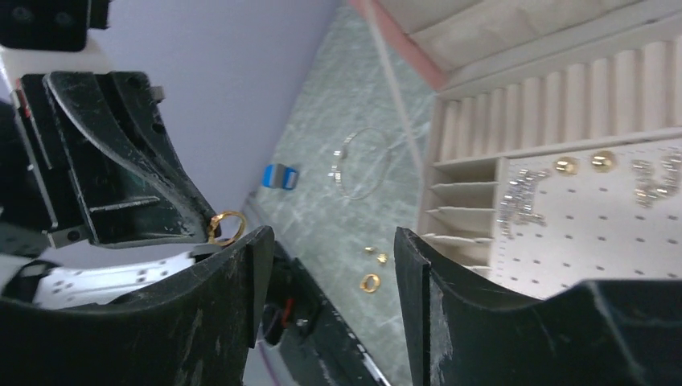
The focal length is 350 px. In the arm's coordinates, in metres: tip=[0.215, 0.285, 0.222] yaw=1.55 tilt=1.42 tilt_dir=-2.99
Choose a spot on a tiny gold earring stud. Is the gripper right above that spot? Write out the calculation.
Tiny gold earring stud: at (602, 161)
Going straight down, the gripper lands at: (495, 280)
Gap right in the image ≈ 0.077 m
Gap up in the image ≈ 0.056 m
Image right, in the arm's axes = (cos(yaw), sin(yaw)) = (cos(1.55), sin(1.55)) = (0.021, 1.000)
Image up, in the arm's axes = (-sin(yaw), cos(yaw)) = (-1.000, 0.021)
Move = gap right · image right + gap up · image up = 0.077 · (0.021, 1.000) + 0.056 · (-1.000, 0.021) = (-0.054, 0.078) m
New position = tip + move = (0.215, 0.285) + (-0.054, 0.078) = (0.161, 0.363) m
Length of the move = √((-0.054)² + 0.078²) = 0.095 m
Lined up (within 0.02 m)? 0.095 ≥ 0.02, so no
